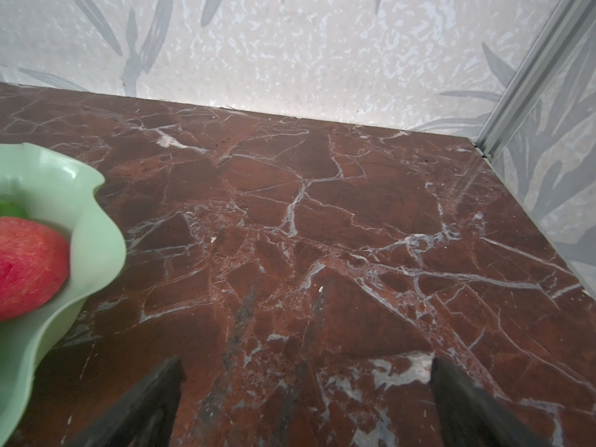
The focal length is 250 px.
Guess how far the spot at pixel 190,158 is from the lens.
roughly 296 millimetres
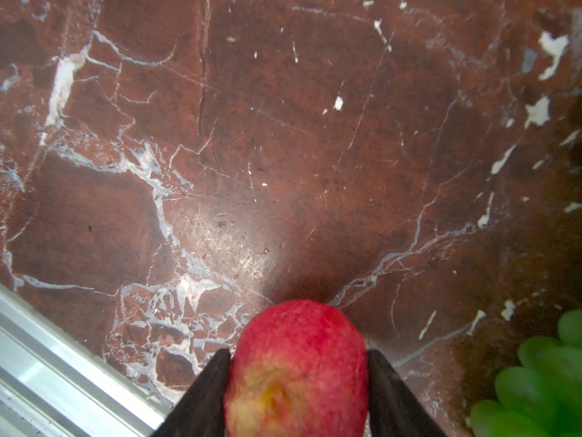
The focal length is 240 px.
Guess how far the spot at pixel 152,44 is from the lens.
roughly 121 millimetres
